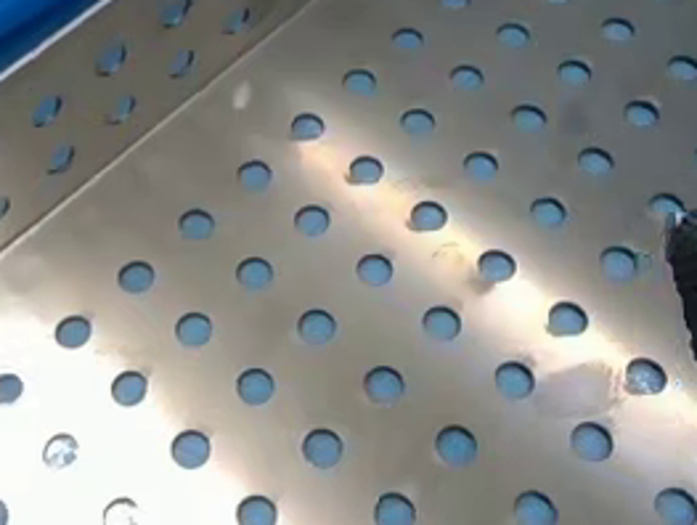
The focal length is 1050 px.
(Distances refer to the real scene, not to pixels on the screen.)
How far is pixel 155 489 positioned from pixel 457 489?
50 millimetres

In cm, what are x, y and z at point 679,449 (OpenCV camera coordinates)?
(5.4, 3.0, 18.9)

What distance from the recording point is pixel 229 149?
212mm

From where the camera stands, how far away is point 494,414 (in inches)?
7.47

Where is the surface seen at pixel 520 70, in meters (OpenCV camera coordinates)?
(0.036, -0.041, 0.227)

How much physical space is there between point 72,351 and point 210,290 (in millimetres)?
28

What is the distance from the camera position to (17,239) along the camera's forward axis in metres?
0.198

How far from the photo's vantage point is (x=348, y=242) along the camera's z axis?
0.204 m

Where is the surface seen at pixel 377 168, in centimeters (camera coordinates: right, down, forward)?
(0.5, -1.9, 21.3)

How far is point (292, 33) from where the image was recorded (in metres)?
0.227

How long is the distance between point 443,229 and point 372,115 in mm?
29

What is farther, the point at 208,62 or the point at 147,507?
the point at 208,62

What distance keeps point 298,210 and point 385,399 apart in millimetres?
40

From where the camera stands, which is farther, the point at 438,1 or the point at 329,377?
the point at 438,1

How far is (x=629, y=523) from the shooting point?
18.3 centimetres

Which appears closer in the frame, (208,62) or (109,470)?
(109,470)

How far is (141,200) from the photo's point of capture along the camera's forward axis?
205mm

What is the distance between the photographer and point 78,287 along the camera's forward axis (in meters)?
0.195

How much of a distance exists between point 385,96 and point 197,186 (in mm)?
45

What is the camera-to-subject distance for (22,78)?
0.166 m
